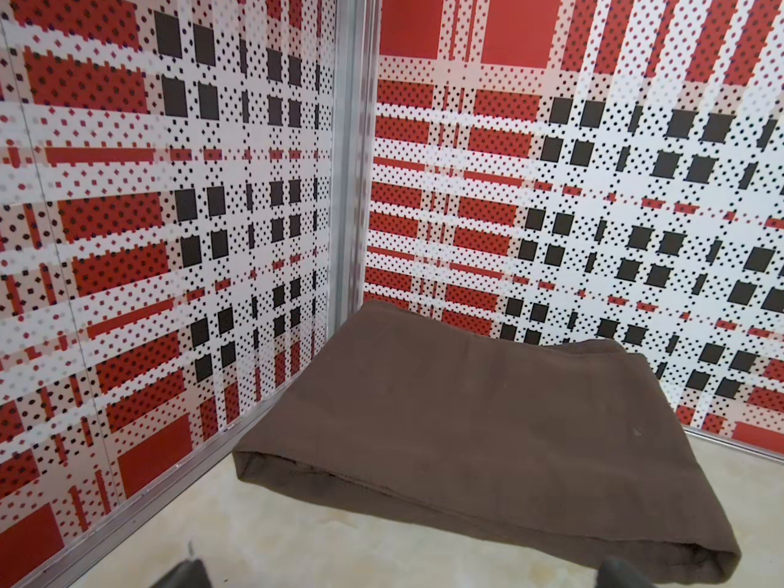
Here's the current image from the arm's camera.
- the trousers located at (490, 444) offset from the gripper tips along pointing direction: 20cm
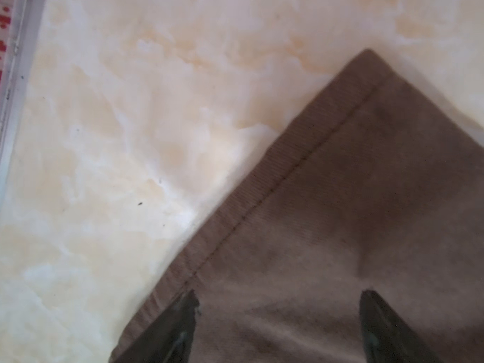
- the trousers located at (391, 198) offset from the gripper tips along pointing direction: 2cm
